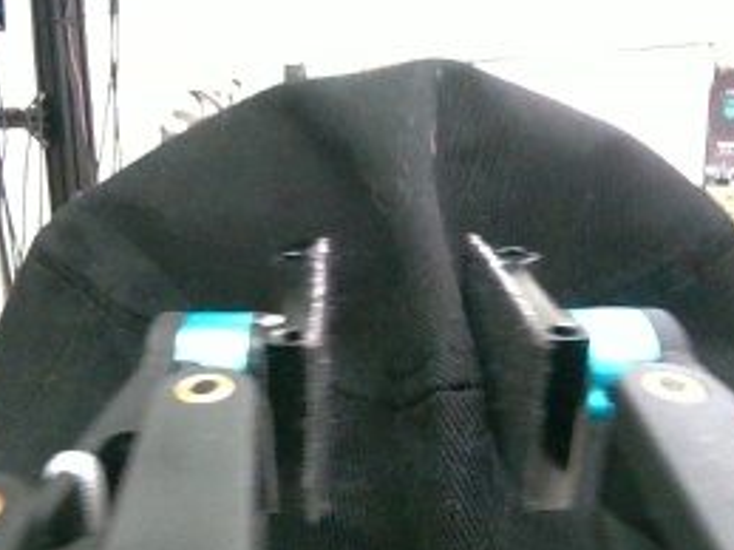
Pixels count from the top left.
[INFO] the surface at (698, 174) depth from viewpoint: 164.4 centimeters.
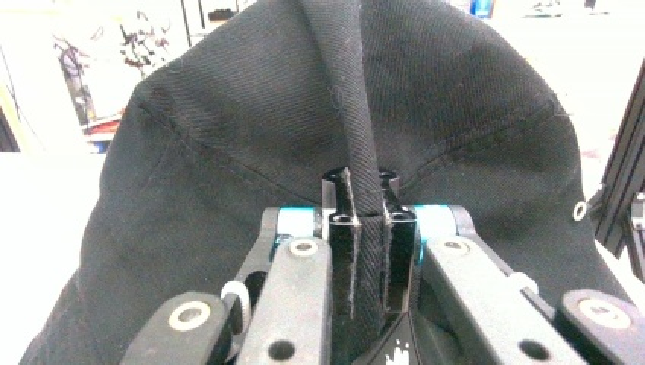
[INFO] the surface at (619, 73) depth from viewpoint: 232.1 centimeters.
